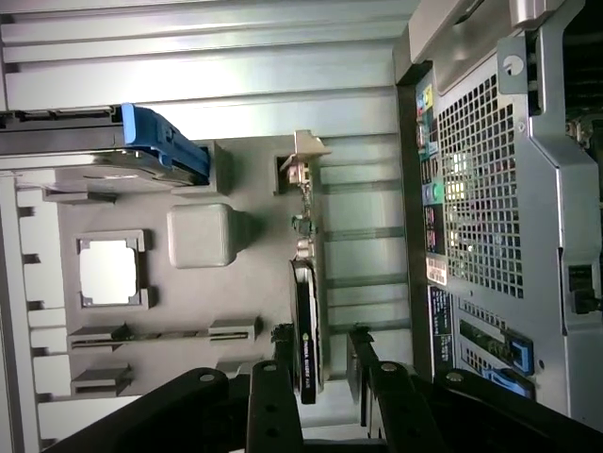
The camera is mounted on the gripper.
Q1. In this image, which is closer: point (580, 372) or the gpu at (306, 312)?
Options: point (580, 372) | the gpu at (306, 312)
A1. point (580, 372)

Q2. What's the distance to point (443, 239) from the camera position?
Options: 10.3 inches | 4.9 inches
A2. 10.3 inches

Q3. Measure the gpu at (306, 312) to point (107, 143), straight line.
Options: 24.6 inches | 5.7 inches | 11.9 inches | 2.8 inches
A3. 5.7 inches

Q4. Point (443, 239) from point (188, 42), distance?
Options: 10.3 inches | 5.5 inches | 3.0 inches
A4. 10.3 inches

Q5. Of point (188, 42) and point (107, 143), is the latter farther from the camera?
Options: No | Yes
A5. No

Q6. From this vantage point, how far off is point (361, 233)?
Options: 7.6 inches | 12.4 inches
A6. 12.4 inches

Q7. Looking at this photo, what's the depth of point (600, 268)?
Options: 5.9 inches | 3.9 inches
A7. 5.9 inches

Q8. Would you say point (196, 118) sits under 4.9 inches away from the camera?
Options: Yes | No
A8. No

